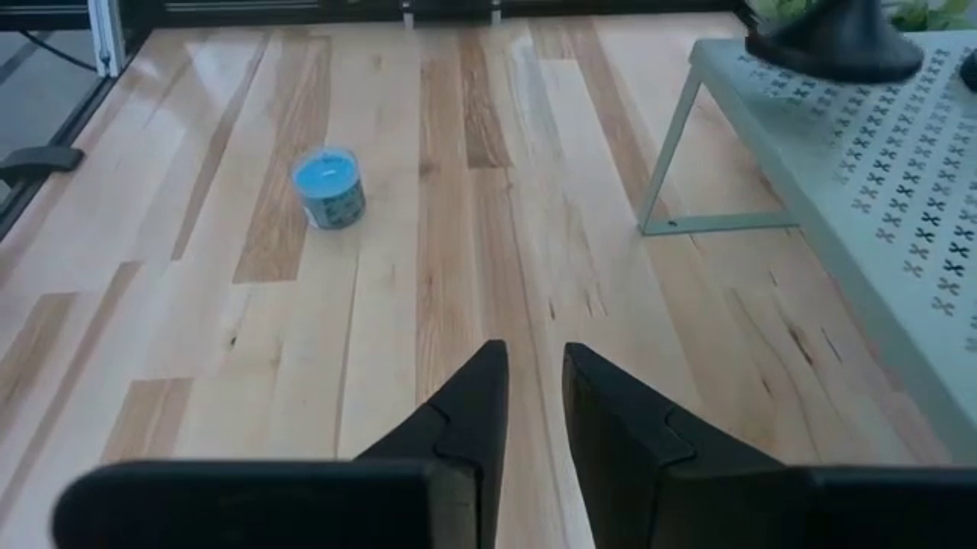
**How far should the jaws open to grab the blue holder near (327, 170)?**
4.4 cm

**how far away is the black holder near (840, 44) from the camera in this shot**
21.8 cm

